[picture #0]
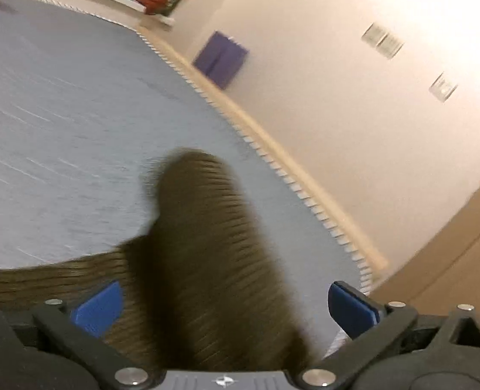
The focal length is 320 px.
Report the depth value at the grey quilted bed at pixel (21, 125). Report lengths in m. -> 0.41
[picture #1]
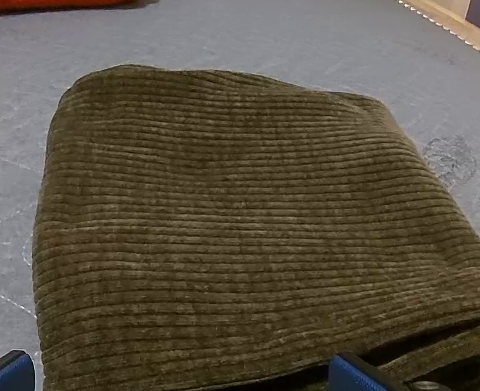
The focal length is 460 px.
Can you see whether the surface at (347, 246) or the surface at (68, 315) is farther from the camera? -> surface at (347, 246)
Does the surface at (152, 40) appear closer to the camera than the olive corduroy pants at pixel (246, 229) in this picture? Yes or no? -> No.
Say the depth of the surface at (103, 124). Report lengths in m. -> 0.29
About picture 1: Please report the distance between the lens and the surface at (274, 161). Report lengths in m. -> 0.31
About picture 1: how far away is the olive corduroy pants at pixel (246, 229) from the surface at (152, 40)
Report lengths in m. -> 0.49
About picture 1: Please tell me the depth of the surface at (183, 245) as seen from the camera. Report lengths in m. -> 0.24
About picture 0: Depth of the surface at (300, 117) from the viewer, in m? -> 1.35
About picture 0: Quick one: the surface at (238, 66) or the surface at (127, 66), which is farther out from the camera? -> surface at (238, 66)
